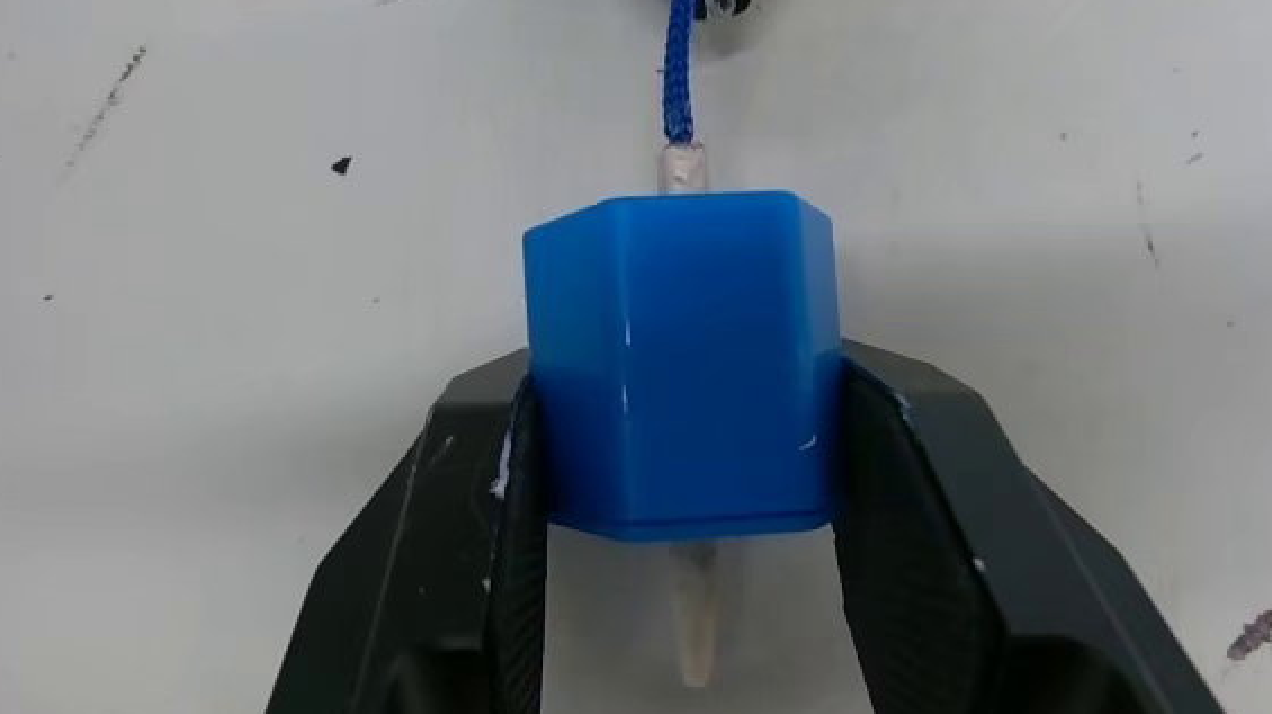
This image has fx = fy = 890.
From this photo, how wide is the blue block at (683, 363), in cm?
3.0

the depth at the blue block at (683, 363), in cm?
8.0

